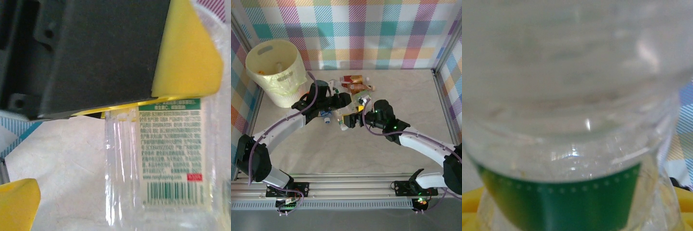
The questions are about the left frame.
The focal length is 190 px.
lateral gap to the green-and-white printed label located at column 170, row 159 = 1.5 centimetres to the right
